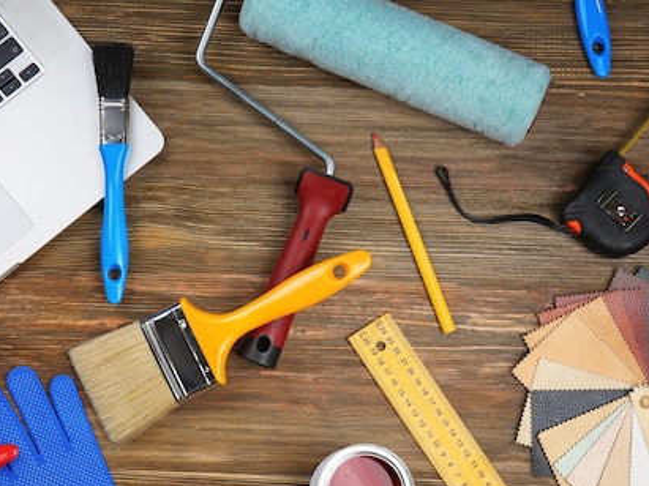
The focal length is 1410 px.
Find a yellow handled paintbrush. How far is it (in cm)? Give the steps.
Position in the image: (188, 349)
Opposite edges: (90, 400), (368, 254)
Span in the image = sqrt((368 - 90)^2 + (400 - 254)^2) = 314 px
Actual span: about 25.3 cm
Depth = focal length * actual span / span in the image = 1410 * 25.3 / 314 = 113.6 cm
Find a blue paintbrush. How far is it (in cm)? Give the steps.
Position in the image: (112, 160)
Opposite edges: (112, 43), (116, 302)
Span in the image = sqrt((116 - 112)^2 + (302 - 43)^2) = 259 px
Actual span: about 20.9 cm
Depth = focal length * actual span / span in the image = 1410 * 20.9 / 259 = 113.8 cm
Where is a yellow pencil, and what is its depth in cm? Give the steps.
Position in the image: (412, 235)
Opposite edges: (375, 133), (449, 332)
Span in the image = sqrt((449 - 375)^2 + (332 - 133)^2) = 212 px
Actual span: about 17.8 cm
Depth = focal length * actual span / span in the image = 1410 * 17.8 / 212 = 118.4 cm
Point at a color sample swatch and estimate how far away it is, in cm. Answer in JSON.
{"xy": [630, 404], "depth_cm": 118.4}
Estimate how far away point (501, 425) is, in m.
1.189
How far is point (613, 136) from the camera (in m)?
1.203
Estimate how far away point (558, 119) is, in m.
1.200
